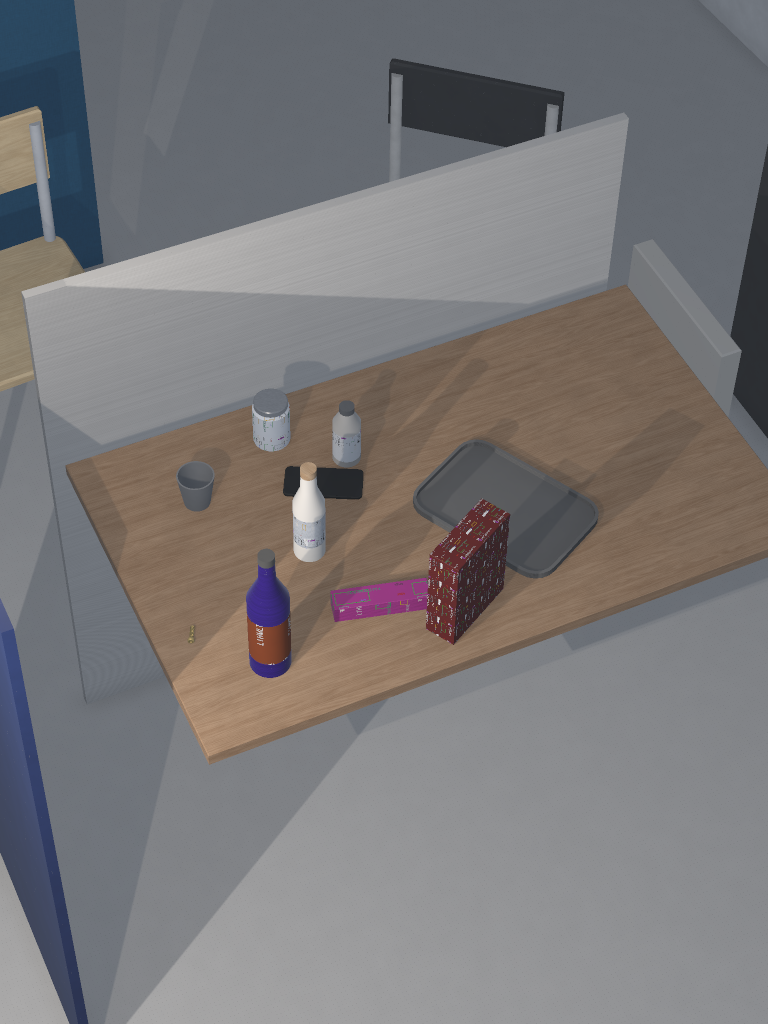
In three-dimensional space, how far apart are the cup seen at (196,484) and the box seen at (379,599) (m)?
About 0.45 m

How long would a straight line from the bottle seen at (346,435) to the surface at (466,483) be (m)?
About 0.25 m

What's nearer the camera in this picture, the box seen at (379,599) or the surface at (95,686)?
The box seen at (379,599)

